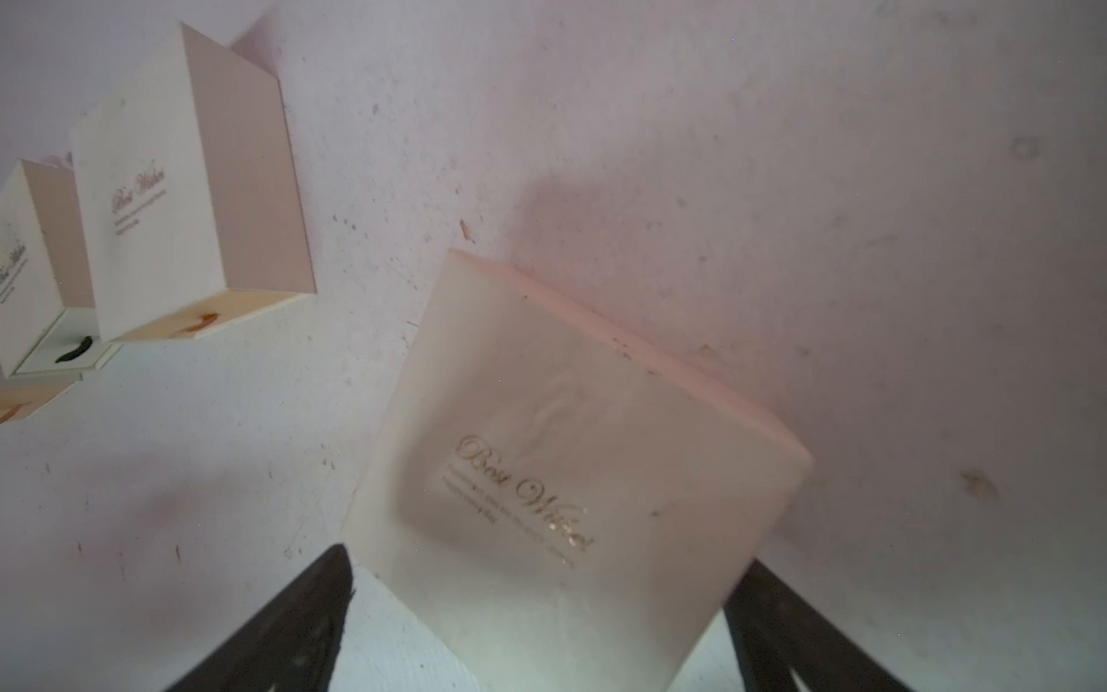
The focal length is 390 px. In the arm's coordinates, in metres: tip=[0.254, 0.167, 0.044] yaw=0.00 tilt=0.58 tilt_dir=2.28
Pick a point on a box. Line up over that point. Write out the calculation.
Box: pixel (574, 488)
Going straight down, the gripper lands at: (538, 566)
Offset right in the image ≈ 0.008 m
Offset up in the image ≈ 0.019 m
Image right, in the arm's axes = (cos(yaw), sin(yaw)) = (cos(0.00), sin(0.00)) = (1.000, 0.000)
Image up, in the arm's axes = (-sin(yaw), cos(yaw)) = (0.000, 1.000)
Move = offset right × image right + offset up × image up = 0.008 × (1.000, 0.000) + 0.019 × (0.000, 1.000) = (0.008, 0.019) m
Goal = tip + move = (0.254, 0.167) + (0.008, 0.019) = (0.262, 0.186) m
Distance to move = √(0.008² + 0.019²) = 0.021 m
Lined up to begin with (within 0.02 m)? 0.021 ≥ 0.02, so no
